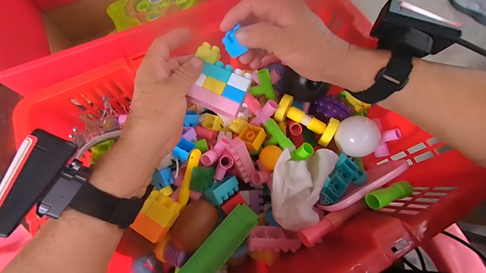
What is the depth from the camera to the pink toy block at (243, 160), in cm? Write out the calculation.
Opposite edges: (230, 140), (251, 180)
True size across the view ≈ 6.7 cm
Size in the image = sqrt((251 - 230)^2 + (180 - 140)^2) = 45 px
Focal length ≈ 220 px
Depth = focal length * true size / size in the image = 220 * 6.7 / 45 = 32.8 cm
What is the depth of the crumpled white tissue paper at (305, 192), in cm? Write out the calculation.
Opposite edges: (320, 148), (294, 231)
True size across the view ≈ 11.3 cm
Size in the image = sqrt((320 - 294)^2 + (231 - 148)^2) = 87 px
Depth = focal length * true size / size in the image = 220 * 11.3 / 87 = 28.6 cm
